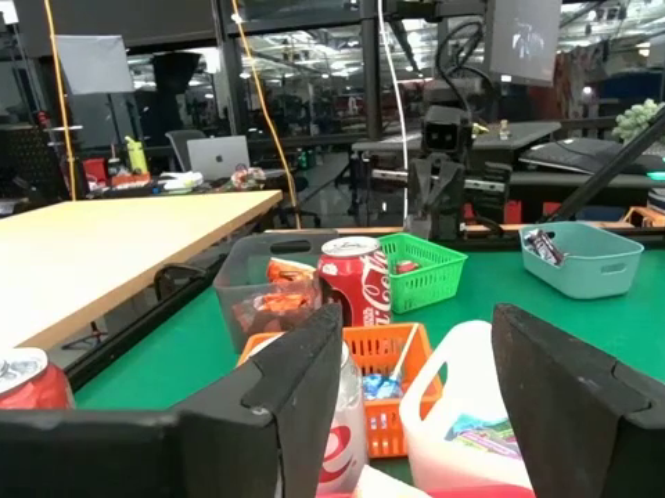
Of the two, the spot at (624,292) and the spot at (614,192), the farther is the spot at (614,192).
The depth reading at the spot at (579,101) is 333.1cm.
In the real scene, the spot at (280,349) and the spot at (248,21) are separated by 375.4cm, point to point.
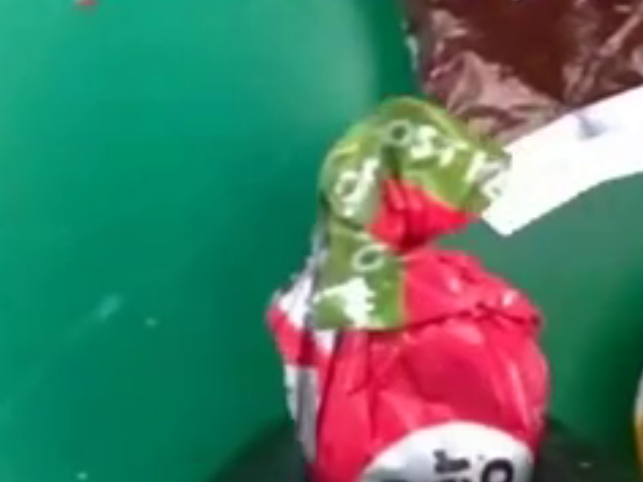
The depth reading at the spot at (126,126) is 9.9cm.
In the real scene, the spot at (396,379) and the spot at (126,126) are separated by 4.1cm, point to point.
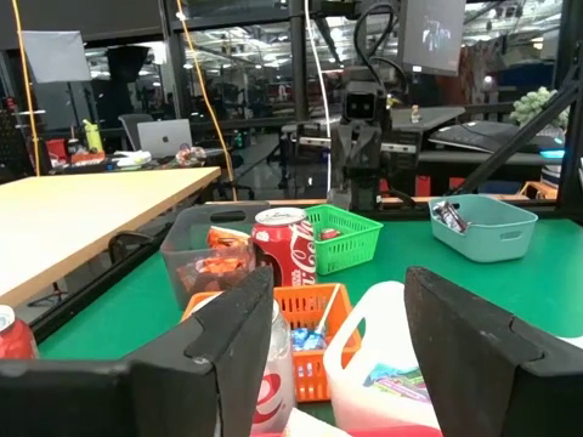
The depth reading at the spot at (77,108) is 328.6cm.
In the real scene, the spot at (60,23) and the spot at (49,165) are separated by 162.3cm, point to point.
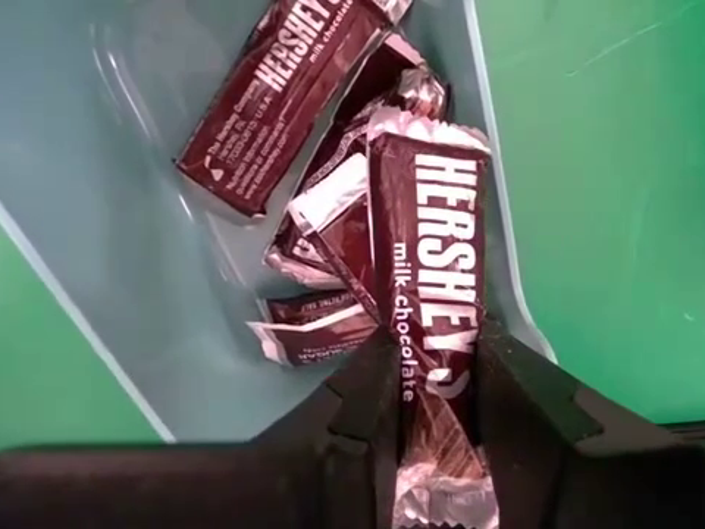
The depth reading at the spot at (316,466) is 3.5cm.
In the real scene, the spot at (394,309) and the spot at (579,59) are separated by 10.9cm, point to point.
